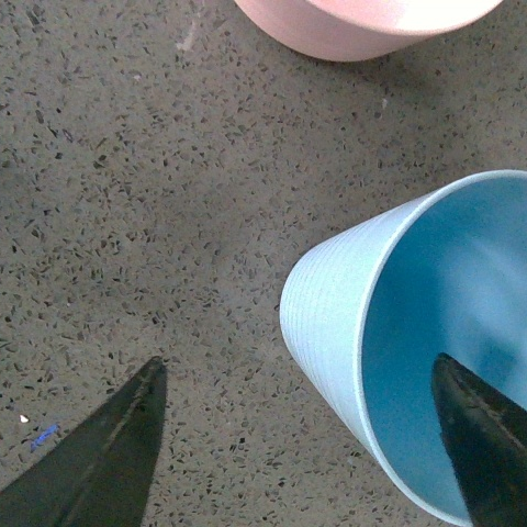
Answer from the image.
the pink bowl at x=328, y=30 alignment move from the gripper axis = 0.01 m right / 0.07 m up
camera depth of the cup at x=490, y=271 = 0.13 m
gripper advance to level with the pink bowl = 0.08 m
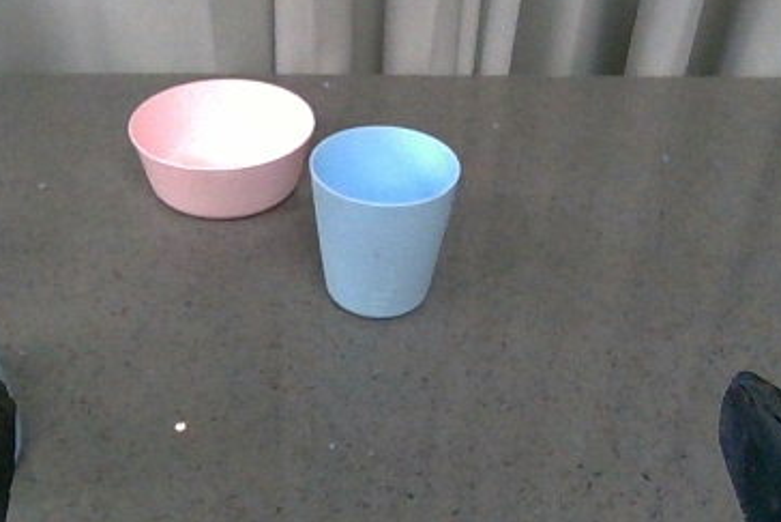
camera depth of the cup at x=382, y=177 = 0.49 m
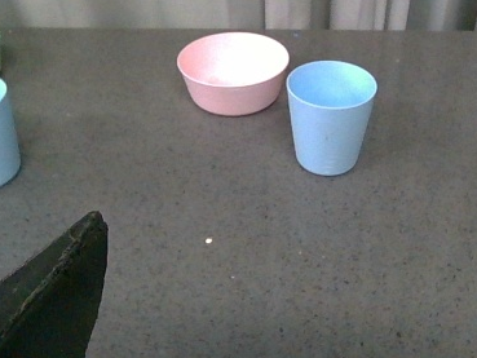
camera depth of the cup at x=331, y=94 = 0.49 m
